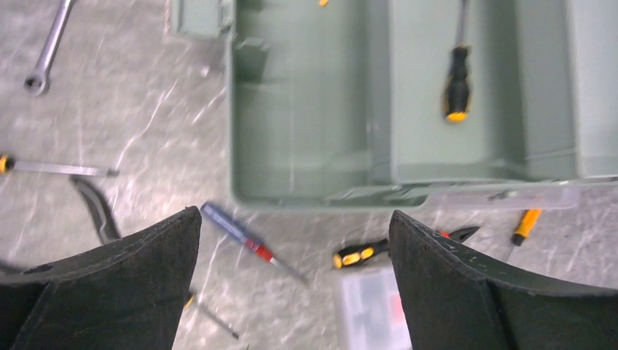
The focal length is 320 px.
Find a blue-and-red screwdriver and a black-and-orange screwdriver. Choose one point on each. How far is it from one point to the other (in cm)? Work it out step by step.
Blue-and-red screwdriver: pixel (213, 213), depth ~ 37.5 cm
Black-and-orange screwdriver: pixel (355, 254), depth ~ 40.2 cm
Offset across the image ~ 18.2 cm
Depth offset = 40.2 - 37.5 = 2.7 cm
Total distance = sqrt(offset across the image**2 + depth offset**2) = sqrt(18.2**2 + 2.7**2) = 18.4 cm
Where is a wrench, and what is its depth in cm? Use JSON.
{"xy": [37, 79], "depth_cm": 34.3}
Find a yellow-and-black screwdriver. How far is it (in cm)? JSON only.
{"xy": [458, 91], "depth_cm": 32.1}
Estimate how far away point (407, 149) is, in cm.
31.8
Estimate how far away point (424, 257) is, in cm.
10.3
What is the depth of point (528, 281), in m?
0.07
